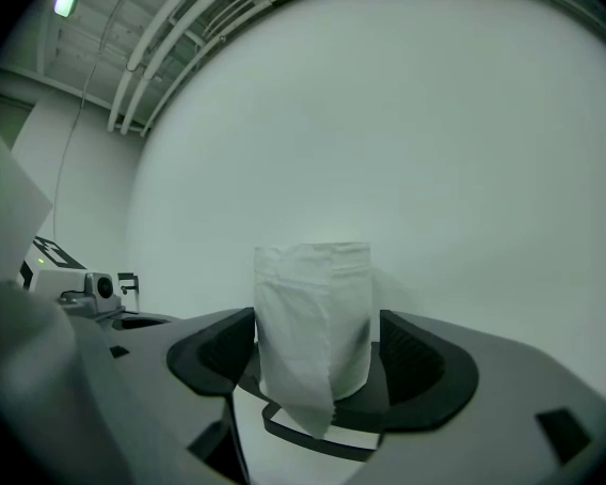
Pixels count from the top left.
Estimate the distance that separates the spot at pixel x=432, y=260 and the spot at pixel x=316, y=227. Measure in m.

0.131 metres

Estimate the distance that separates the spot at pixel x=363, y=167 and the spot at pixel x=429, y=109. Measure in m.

0.123 metres

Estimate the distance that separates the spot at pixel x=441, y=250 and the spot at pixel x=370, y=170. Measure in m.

0.114 metres

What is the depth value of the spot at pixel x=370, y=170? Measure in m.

0.163 metres

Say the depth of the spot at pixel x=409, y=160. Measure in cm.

14.3 centimetres

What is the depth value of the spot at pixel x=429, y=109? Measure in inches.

5.0 inches

